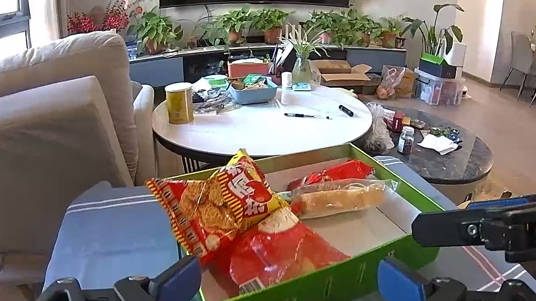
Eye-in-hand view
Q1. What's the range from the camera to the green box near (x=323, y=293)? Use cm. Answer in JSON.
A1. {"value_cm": 28.1}

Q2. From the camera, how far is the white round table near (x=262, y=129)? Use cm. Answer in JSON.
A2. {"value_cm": 93.9}

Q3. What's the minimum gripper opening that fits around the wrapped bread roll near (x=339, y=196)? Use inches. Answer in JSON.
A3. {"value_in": 1.5}

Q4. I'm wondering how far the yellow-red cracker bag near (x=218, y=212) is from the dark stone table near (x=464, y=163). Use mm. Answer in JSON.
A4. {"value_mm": 959}

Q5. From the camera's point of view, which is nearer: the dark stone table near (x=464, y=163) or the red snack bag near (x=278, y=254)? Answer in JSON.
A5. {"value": "red snack bag"}

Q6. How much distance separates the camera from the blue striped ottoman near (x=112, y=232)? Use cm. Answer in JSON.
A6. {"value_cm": 38.2}

